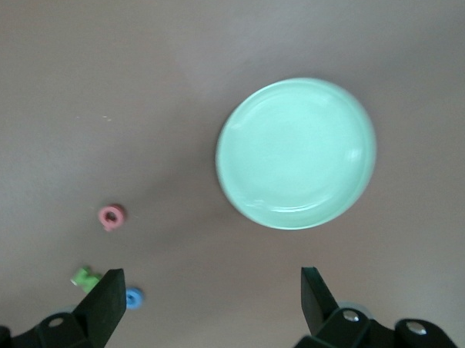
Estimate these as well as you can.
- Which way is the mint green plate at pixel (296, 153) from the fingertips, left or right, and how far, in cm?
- 9.9 cm right
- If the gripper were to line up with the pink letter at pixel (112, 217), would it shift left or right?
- left
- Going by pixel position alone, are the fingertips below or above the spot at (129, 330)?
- above
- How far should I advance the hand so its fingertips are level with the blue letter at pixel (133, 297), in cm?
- 27.5 cm
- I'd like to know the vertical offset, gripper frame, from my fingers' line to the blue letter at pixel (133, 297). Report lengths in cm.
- 17.8 cm down
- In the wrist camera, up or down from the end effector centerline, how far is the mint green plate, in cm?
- 4.8 cm up
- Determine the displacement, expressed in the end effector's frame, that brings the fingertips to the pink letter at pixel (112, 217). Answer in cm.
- 16.0 cm left / 4.5 cm down / 26.0 cm forward
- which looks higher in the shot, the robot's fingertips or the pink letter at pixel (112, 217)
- the pink letter at pixel (112, 217)
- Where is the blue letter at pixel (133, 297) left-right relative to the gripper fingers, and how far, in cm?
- 13.9 cm left
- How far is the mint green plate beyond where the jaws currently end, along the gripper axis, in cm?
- 24.2 cm
